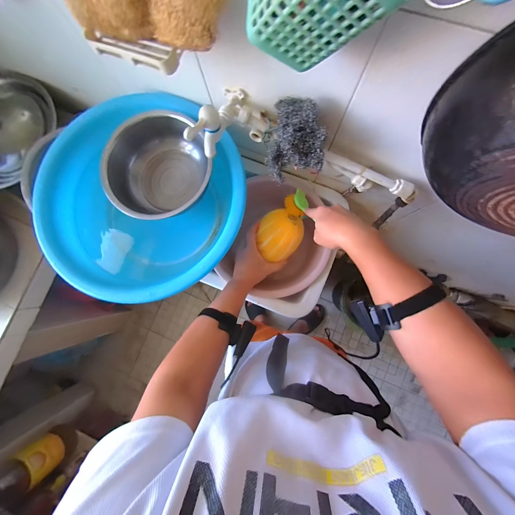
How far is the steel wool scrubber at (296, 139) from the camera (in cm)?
36.4
